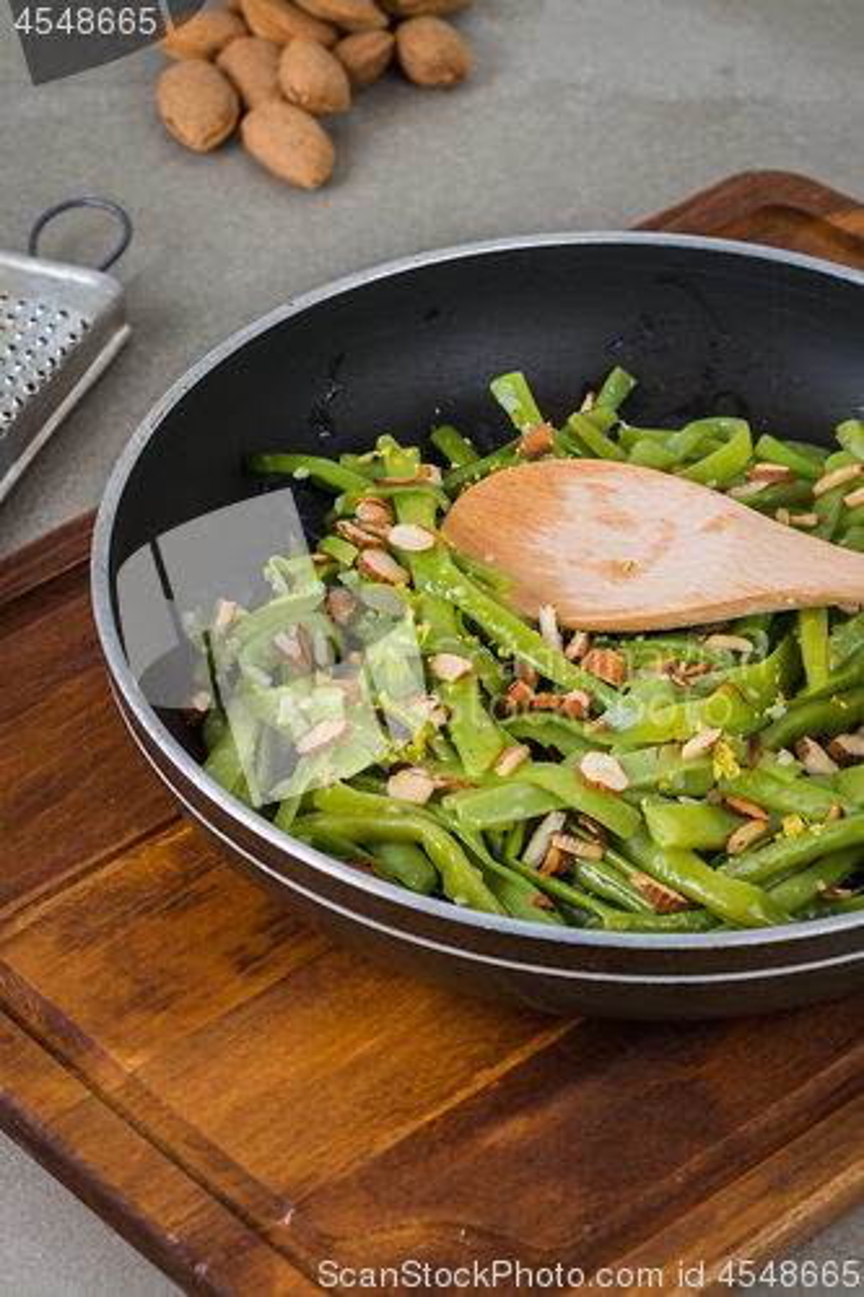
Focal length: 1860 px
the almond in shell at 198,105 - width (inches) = 1.0
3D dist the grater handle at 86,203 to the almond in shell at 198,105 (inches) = 3.2
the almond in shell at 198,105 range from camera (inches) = 25.9
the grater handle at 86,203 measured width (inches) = 1.2
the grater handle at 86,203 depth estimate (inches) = 23.6
